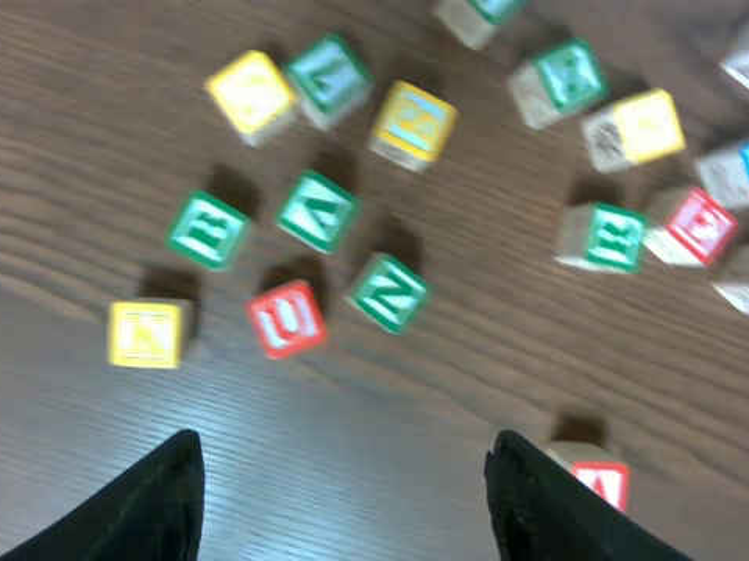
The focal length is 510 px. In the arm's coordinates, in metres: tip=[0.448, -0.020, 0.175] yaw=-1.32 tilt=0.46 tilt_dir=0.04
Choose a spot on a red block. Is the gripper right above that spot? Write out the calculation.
Red block: pixel (284, 314)
Where the gripper would land: (307, 347)
Gap right in the picture ~ -0.012 m
Gap up in the picture ~ 0.015 m
Picture right, in the arm's axes = (cos(yaw), sin(yaw)) = (cos(-1.32), sin(-1.32)) = (0.248, -0.969)
Picture up, in the arm's axes = (-sin(yaw), cos(yaw)) = (0.969, 0.248)
Move = gap right * picture right + gap up * picture up = -0.012 * (0.248, -0.969) + 0.015 * (0.969, 0.248) = (0.012, 0.015) m
New position = tip + move = (0.448, -0.020) + (0.012, 0.015) = (0.460, -0.005) m
Length of the move = sqrt(0.012**2 + 0.015**2) = 0.019 m
Lined up (within 0.02 m)? 0.019 < 0.02, so yes
